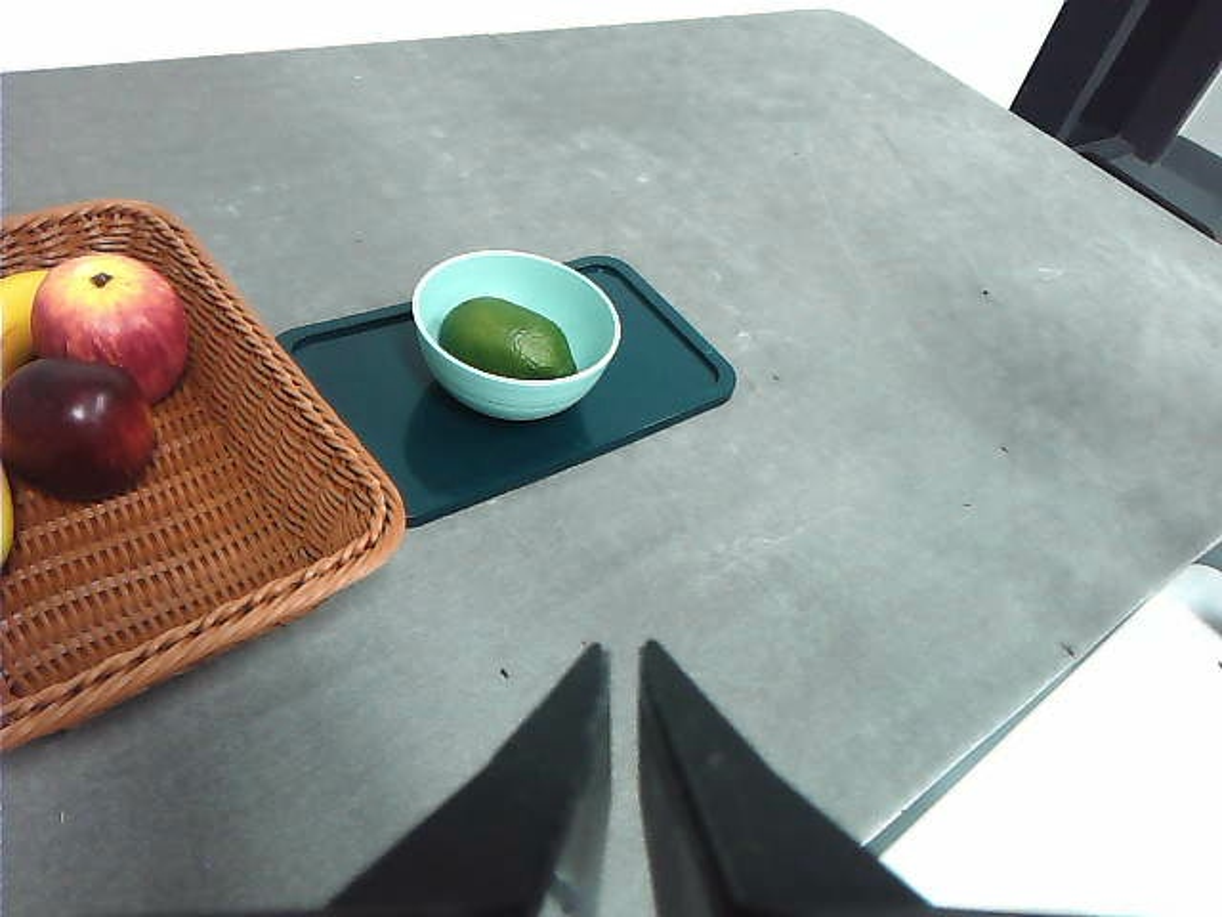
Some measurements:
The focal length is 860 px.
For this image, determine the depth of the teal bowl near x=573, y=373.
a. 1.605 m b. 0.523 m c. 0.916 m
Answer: b. 0.523 m
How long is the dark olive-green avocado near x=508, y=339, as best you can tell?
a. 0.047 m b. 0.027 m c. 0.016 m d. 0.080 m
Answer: d. 0.080 m
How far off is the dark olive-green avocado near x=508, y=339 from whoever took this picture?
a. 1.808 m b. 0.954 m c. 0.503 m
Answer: c. 0.503 m
